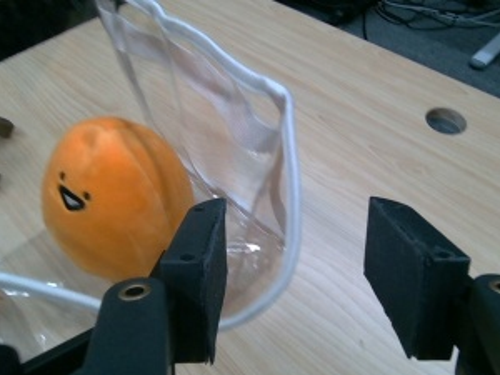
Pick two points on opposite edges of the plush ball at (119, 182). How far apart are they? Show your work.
True size ≈ 11.4 cm
Opposite edges: (73, 259), (151, 131)
Size in the image = √((151 - 73)² + (259 - 131)²) = 150 px
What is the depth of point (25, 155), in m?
0.424
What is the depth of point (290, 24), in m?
0.579
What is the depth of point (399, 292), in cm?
8.3
